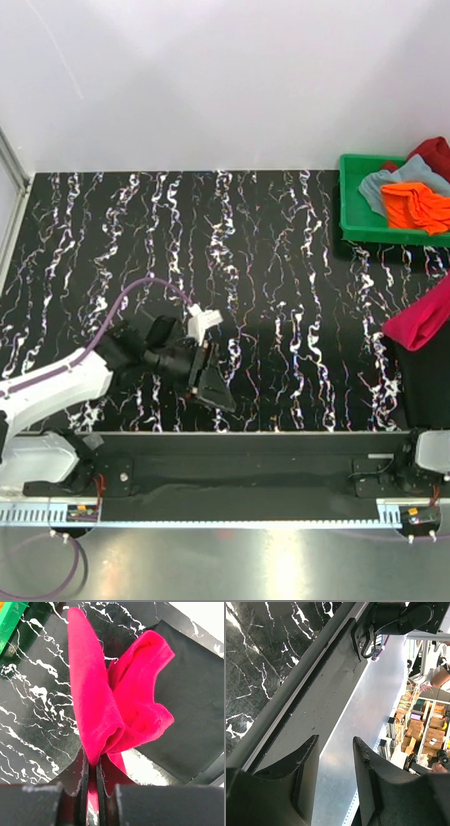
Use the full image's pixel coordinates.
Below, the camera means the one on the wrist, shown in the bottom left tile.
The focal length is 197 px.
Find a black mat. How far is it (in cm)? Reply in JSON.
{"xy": [206, 710], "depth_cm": 32.1}
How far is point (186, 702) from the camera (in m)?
0.323
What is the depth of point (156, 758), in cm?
37.4
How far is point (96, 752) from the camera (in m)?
0.119
